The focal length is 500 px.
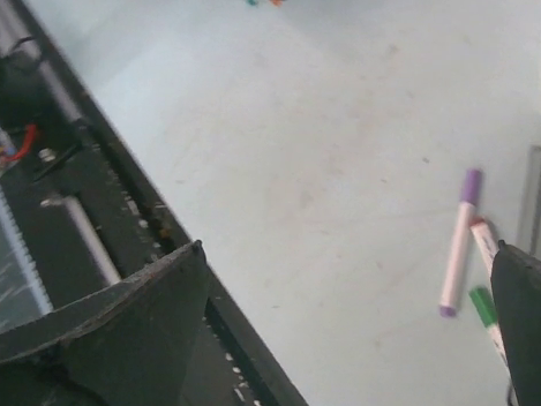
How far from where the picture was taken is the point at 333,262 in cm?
42.0

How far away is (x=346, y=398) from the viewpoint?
0.38 m

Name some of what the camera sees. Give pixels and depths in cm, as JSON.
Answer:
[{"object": "purple marker", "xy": [458, 256], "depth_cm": 37.1}]

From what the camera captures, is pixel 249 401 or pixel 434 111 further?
pixel 434 111

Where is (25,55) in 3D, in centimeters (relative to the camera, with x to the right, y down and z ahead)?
(-28.4, -17.4, 63.8)

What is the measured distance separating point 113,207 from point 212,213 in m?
0.11

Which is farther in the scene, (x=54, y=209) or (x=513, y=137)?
(x=54, y=209)

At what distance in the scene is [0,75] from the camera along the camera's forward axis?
56.5 cm

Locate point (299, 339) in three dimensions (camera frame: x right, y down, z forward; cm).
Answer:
(2.5, 11.2, 40.8)

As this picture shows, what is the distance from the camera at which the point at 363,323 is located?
391 millimetres

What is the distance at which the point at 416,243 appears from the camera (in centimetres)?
39.6

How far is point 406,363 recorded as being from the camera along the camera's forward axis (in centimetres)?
36.6

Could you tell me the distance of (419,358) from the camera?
36.4cm

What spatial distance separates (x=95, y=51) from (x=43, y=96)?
83mm

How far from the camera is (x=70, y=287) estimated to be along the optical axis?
515mm

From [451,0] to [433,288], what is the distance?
0.29m

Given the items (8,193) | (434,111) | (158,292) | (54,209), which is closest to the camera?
(158,292)

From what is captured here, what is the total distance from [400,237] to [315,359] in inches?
4.74
